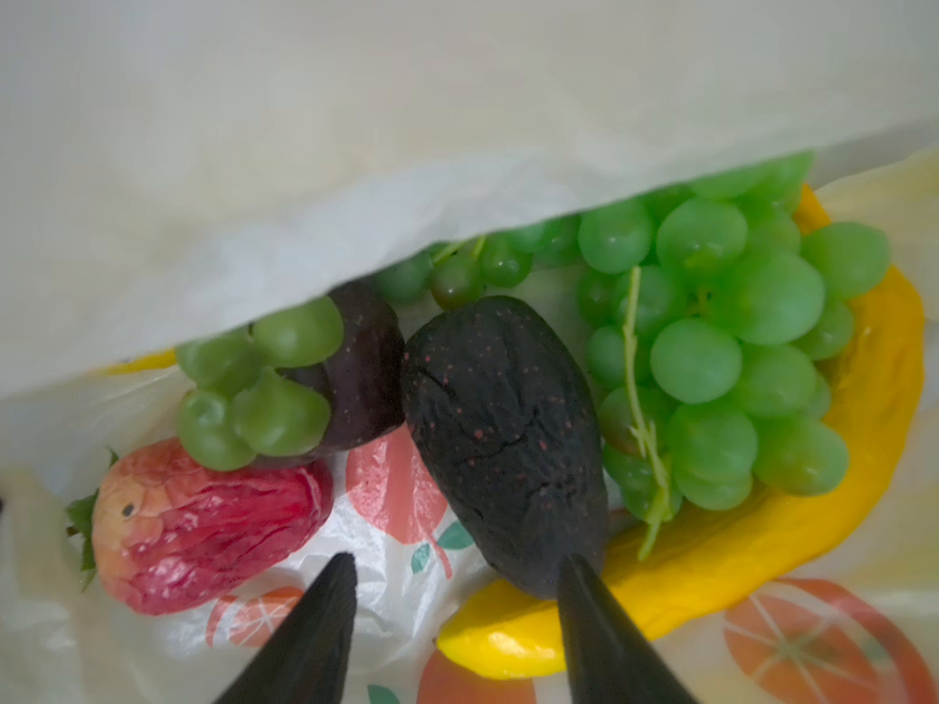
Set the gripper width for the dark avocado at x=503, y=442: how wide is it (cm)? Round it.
5 cm

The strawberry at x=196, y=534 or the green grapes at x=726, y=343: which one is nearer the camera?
The green grapes

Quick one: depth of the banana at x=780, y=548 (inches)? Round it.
4 in

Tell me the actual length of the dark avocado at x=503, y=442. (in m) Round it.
0.08 m

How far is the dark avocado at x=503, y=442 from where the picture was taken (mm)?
100 mm

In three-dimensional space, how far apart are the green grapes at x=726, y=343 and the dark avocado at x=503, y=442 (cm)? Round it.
6 cm

